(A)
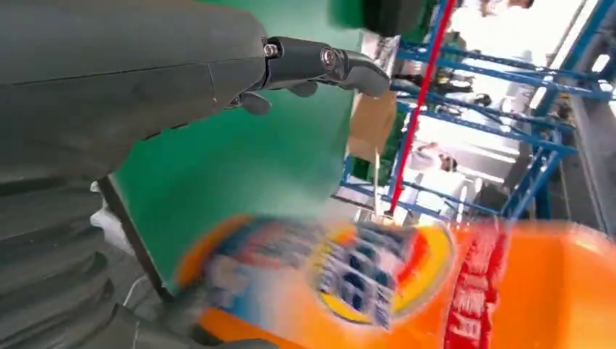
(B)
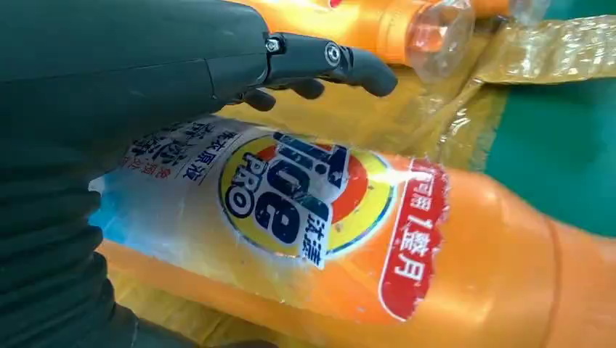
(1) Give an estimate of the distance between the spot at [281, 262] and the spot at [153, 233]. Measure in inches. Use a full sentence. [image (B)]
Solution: The segment joining the spot at [281, 262] and the spot at [153, 233] has a length of 2.2 inches.
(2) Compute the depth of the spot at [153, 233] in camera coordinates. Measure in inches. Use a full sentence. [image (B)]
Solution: As far as I can tell, the spot at [153, 233] is 5.0 inches from the camera.
